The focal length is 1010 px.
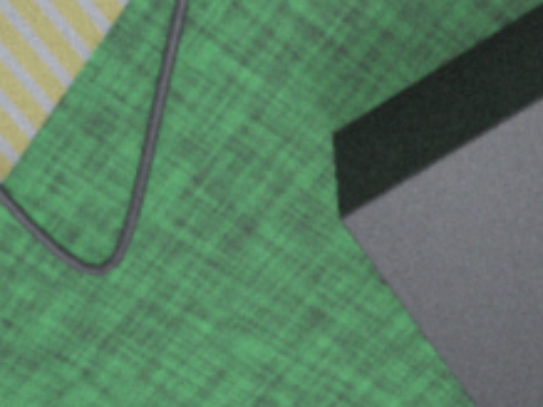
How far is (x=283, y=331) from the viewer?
387 millimetres

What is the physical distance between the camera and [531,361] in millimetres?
307

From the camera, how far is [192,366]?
1.294 feet

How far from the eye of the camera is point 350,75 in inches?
13.54

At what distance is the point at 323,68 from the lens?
34.3 centimetres
